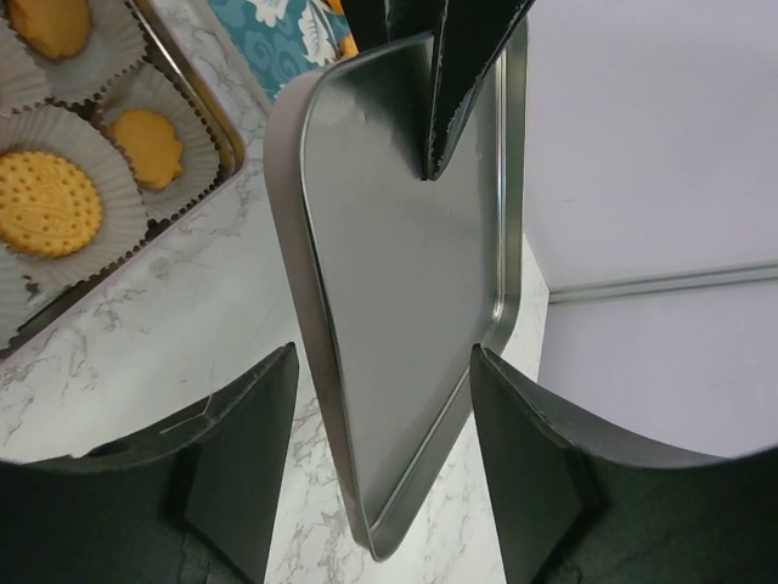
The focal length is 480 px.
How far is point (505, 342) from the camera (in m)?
0.298
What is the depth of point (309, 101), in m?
0.099
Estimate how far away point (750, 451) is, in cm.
62.4
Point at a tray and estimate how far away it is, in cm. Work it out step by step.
Location: (404, 264)
Opposite edges: (382, 559), (397, 42)
Apparent span = √((397 − 382)² + (559 − 42)²) = 517 px
True span ≈ 18.8 cm
Depth = focal length × true span / apparent span = 480 × 18.8 / 517 = 17.5 cm
